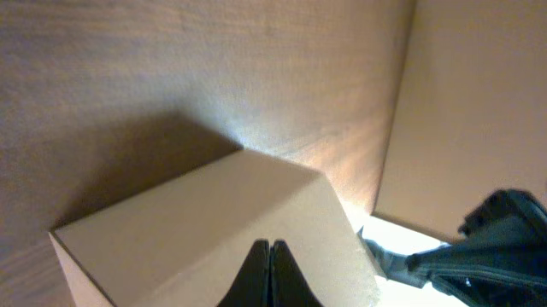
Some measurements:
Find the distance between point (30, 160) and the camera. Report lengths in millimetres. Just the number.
165
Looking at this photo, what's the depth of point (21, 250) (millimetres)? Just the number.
173
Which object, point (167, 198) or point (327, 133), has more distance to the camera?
point (327, 133)
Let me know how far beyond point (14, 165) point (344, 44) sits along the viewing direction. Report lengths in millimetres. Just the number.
296
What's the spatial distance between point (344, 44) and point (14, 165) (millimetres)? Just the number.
441
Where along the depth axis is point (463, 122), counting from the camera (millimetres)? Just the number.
764
